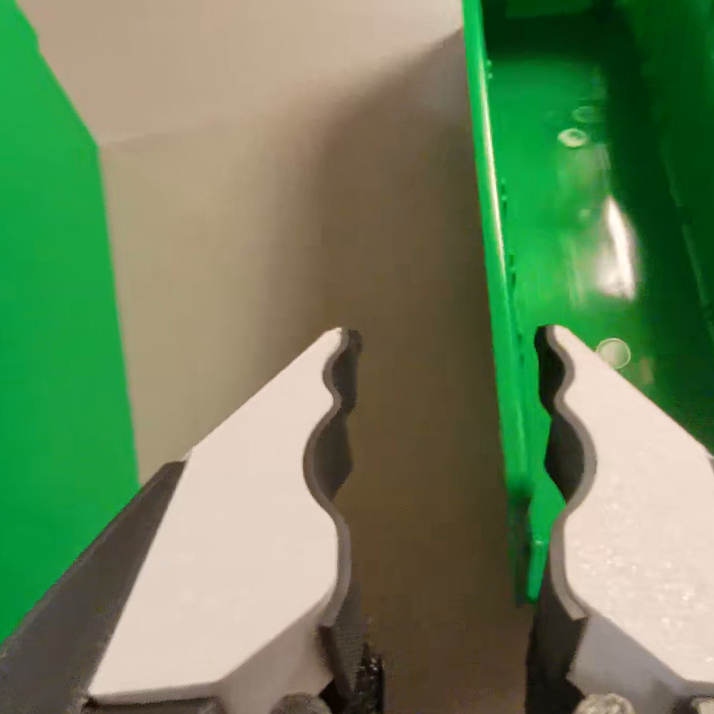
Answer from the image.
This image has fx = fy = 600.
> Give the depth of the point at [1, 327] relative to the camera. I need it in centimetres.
I'd say 16.1 centimetres.
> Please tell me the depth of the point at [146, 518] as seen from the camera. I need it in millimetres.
I'd say 88 millimetres.
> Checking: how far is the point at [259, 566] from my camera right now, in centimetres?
I'd estimate 7.7 centimetres.
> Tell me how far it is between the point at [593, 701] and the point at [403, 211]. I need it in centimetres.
Just about 22.7 centimetres.
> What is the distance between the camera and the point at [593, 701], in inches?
It's about 2.2 inches away.
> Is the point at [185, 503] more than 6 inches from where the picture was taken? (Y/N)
N
